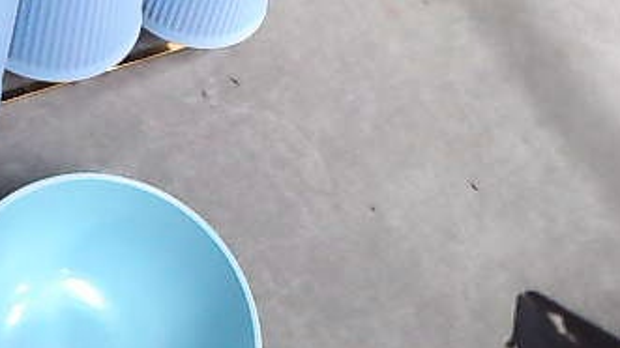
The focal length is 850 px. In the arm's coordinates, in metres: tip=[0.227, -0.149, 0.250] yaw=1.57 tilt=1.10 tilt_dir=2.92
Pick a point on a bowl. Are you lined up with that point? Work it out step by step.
Bowl: pixel (103, 332)
Going straight down, the gripper lands: below the image
Offset right in the image ≈ 0.040 m
Offset up in the image ≈ 0.103 m
Image right, in the arm's axes = (cos(yaw), sin(yaw)) = (cos(1.57), sin(1.57)) = (0.001, 1.000)
Image up, in the arm's axes = (-sin(yaw), cos(yaw)) = (-1.000, 0.001)
Move = offset right · image right + offset up · image up = 0.040 · (0.001, 1.000) + 0.103 · (-1.000, 0.001) = (-0.103, 0.040) m
Target = tip + move = (0.227, -0.149) + (-0.103, 0.040) = (0.124, -0.109) m
Length of the move = √((-0.103)² + 0.040²) = 0.110 m
Lined up (within 0.02 m)? 0.110 ≥ 0.02, so no
